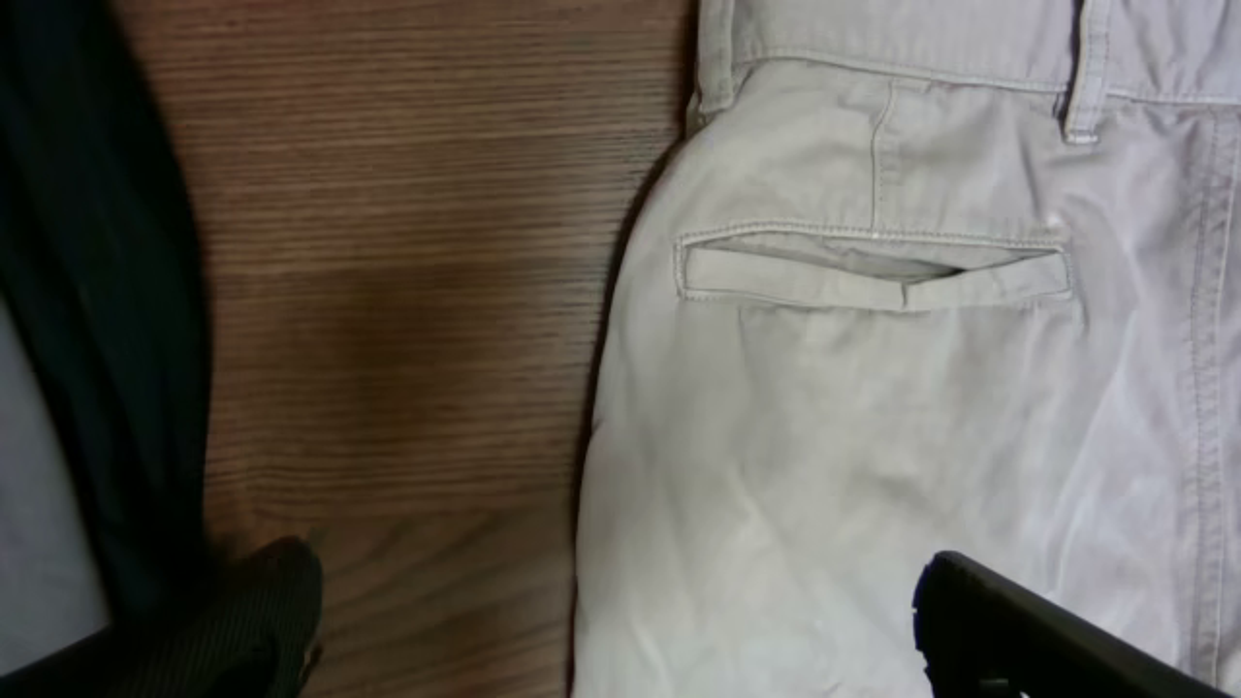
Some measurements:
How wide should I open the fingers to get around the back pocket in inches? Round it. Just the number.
1
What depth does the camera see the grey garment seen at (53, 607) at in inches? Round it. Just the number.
7
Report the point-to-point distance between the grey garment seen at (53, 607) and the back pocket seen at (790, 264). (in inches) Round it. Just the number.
10
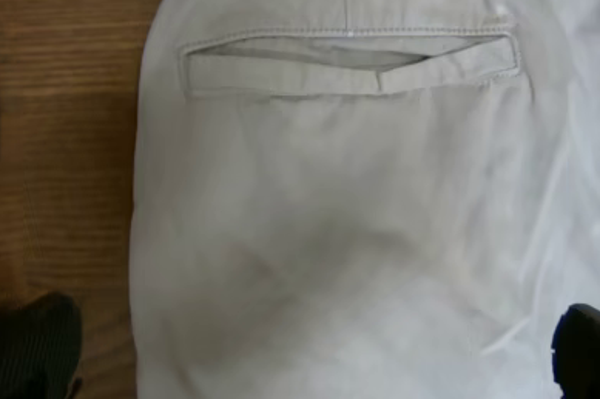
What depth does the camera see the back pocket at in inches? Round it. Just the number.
9
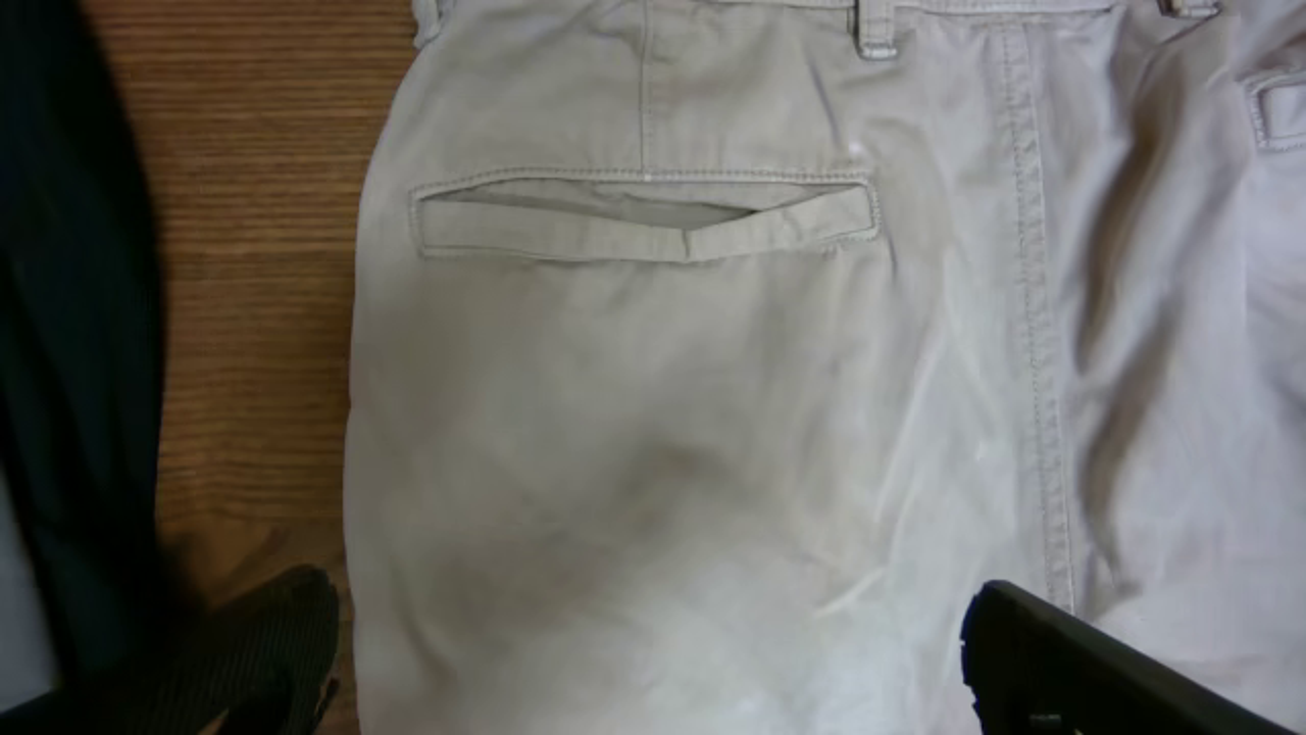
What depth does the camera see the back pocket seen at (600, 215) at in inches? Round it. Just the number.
9
